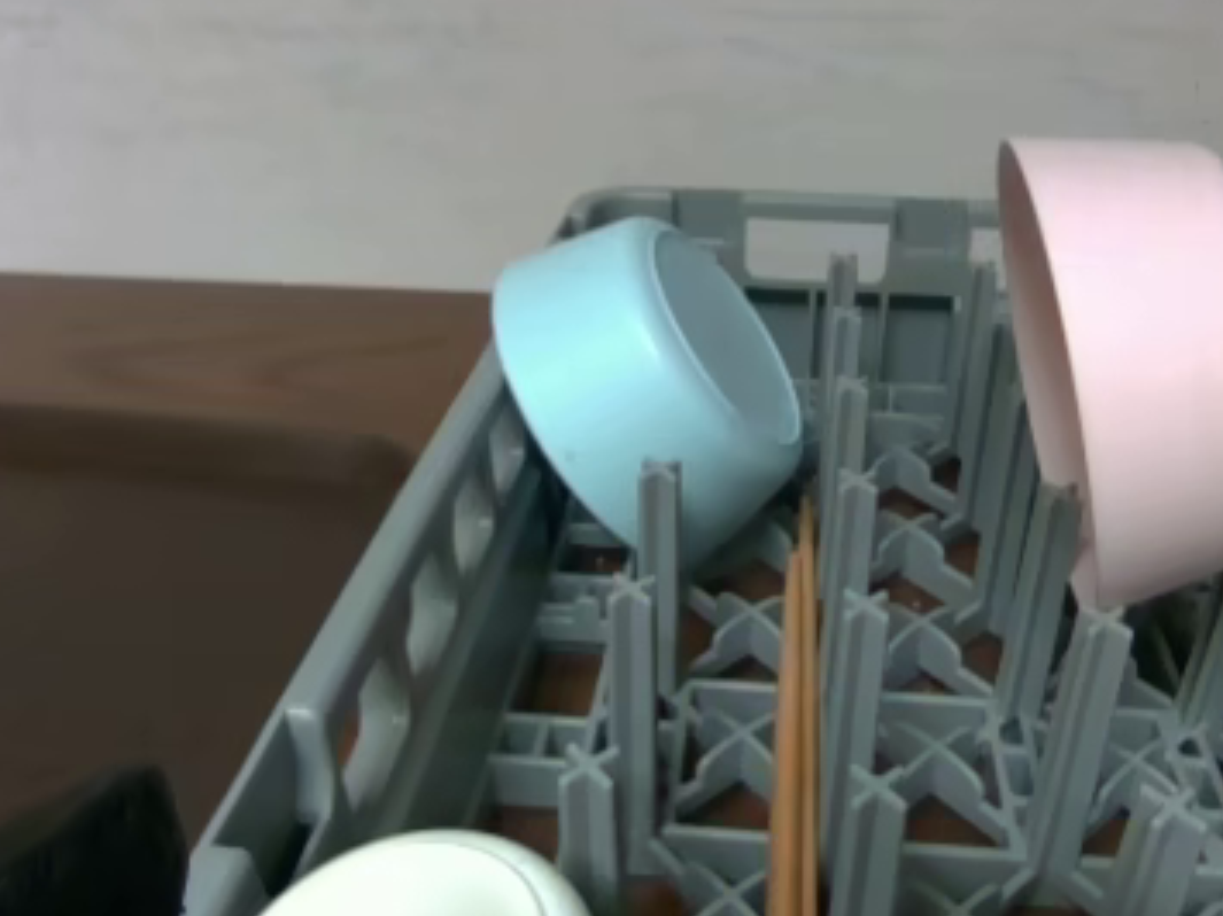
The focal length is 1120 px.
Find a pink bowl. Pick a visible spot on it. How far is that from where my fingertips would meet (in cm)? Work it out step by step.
Where the fingertips would meet: pixel (710, 853), depth ≈ 9.5 cm
Pink bowl: pixel (1155, 321), depth ≈ 22.6 cm
Forward = object depth − fingertip depth = 22.6 − 9.5 = 13.1 cm
Right of the fingertips ≈ 9.0 cm
Down from the fingertips ≈ -5.9 cm
Distance = √(forward² + right² + down²) = √(13.1² + 9.0² + (-5.9)²) = 17.0 cm
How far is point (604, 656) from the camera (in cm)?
36.2
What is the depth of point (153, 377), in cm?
53.7
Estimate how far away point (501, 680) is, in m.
0.33
